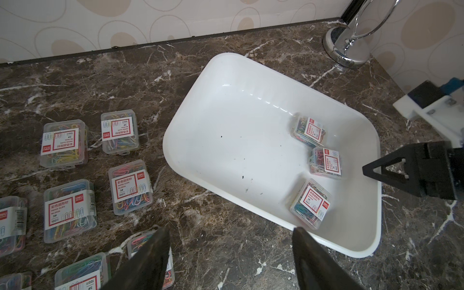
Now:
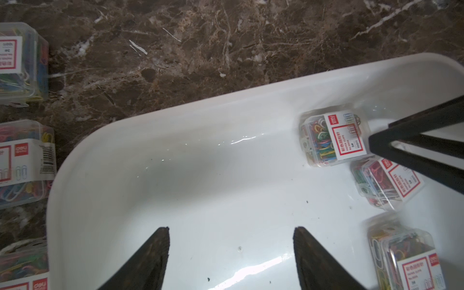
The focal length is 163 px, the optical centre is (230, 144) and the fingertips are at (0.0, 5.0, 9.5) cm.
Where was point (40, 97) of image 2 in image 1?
[138, 147]
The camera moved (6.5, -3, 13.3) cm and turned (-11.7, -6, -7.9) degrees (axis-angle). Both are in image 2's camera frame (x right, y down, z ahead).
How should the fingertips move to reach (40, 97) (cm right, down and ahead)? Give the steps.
Match in image 1: (138, 147)
Lens distortion: small
With the camera's turn undone = (138, 147) rotated by (11.7, 6, 7.9) degrees = (160, 103)
Disparity in x = 160 − 40 = 120 px
Pixels from centre = 160 − 230 = -70 px
Depth = (focal length × move right − pixels from centre × move ahead) / disparity = (163 × 6.5 − (-70) × 13.3) / 120 = (1059.5 − (-931)) / 120 = 1990.5 / 120 = 16.6 cm
Right of the camera ≈ -19.4 cm
Down from the camera ≈ -4.5 cm
Offset = (right, down, depth) − fingertips = (-19.4, -4.5, 16.6) − (0.0, 5.0, 9.5) = (-19.4, -9.5, 7.1) cm
Between the fingers? no
